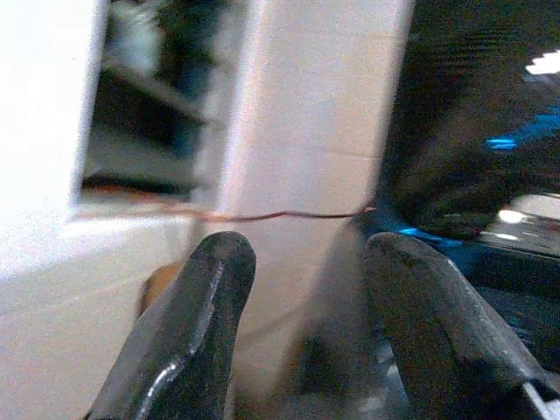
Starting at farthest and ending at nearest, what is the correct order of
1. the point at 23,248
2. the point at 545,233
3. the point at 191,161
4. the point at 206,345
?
1. the point at 191,161
2. the point at 545,233
3. the point at 23,248
4. the point at 206,345

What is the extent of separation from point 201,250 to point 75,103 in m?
0.41

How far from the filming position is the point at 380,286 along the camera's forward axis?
0.10m

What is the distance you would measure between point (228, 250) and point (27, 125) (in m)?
0.38

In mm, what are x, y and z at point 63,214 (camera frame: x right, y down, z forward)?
(-265, 4, 413)

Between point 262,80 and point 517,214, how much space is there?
0.74 meters

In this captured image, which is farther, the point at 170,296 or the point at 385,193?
the point at 385,193

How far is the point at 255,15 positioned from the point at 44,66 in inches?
27.19

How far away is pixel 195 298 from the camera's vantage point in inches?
2.58

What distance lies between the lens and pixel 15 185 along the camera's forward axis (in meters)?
0.35

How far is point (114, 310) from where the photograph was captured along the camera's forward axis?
529 mm

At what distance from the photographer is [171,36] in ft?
2.71

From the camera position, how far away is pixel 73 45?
389mm

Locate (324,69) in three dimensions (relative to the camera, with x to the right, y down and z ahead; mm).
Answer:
(99, -379, 946)

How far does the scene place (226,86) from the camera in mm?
927

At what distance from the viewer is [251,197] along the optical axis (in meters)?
1.01

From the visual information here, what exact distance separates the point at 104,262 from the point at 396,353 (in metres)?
0.50

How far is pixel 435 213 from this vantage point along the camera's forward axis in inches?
19.02

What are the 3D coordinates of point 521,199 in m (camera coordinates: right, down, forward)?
(0.297, -0.015, 0.447)

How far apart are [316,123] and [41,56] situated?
0.69 m

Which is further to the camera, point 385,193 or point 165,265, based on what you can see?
point 165,265

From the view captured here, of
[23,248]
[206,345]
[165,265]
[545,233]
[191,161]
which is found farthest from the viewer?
[191,161]

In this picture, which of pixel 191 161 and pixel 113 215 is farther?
pixel 191 161
